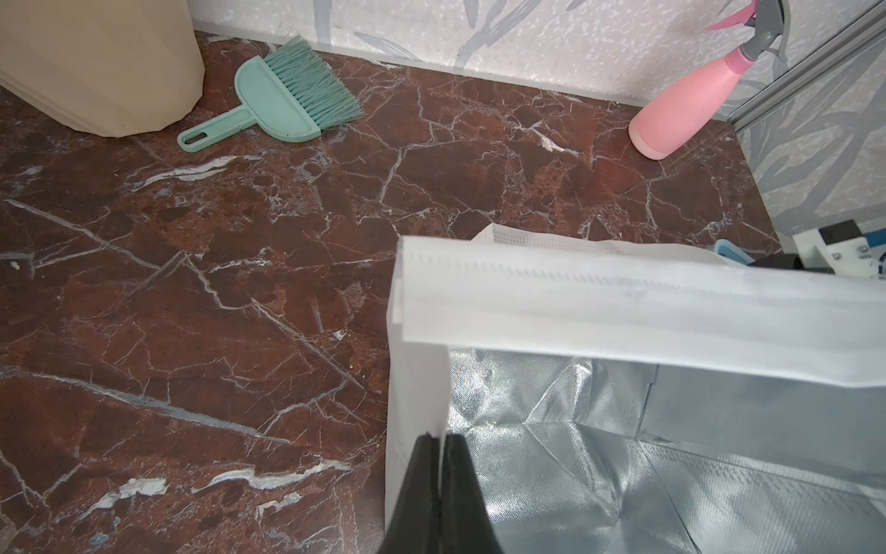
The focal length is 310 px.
fingers -> the teal hand brush at pixel (283, 105): lateral, vertical, depth? Reply in plain English.
Answer:
Estimate: 7.5 inches to the left, 3.6 inches up and 14.0 inches forward.
